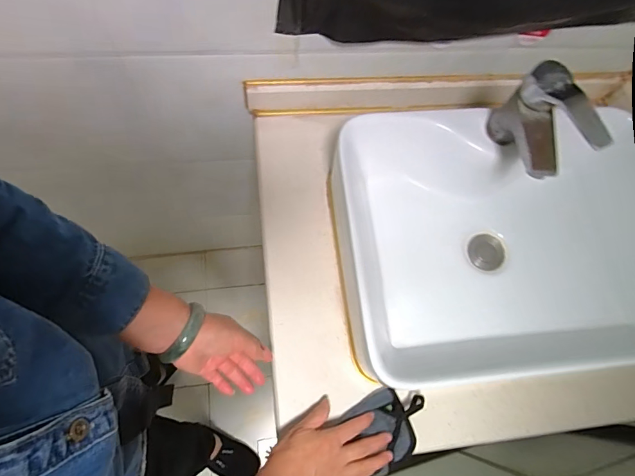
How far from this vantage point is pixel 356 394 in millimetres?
557

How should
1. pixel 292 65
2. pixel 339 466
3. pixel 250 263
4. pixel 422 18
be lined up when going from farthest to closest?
pixel 250 263
pixel 292 65
pixel 422 18
pixel 339 466

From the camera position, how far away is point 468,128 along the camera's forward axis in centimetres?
57.9

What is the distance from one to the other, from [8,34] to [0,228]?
14.33 inches

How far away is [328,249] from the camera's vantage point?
24.96 inches

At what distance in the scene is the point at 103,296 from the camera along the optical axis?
0.364m

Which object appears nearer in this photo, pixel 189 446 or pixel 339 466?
pixel 339 466

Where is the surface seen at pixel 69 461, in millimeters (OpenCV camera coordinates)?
(-146, 131, 233)

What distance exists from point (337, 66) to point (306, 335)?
0.428 metres

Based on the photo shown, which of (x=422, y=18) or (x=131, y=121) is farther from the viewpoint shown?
(x=131, y=121)

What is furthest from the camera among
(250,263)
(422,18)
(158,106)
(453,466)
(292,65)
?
(250,263)

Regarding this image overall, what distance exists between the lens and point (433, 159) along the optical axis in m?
0.611

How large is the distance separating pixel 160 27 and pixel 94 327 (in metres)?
0.407

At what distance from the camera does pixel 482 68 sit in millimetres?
714

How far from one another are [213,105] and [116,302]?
47.2 centimetres

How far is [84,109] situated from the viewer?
27.66 inches

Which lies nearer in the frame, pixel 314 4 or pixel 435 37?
pixel 314 4

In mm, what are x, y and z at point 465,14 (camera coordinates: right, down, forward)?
(206, -312, 555)

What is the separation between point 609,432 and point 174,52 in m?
1.177

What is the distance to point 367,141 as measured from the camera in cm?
59.4

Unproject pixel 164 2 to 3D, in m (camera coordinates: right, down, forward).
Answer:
(-0.198, -0.305, 0.515)

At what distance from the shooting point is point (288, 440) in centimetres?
48.9

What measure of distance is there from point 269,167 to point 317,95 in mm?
151
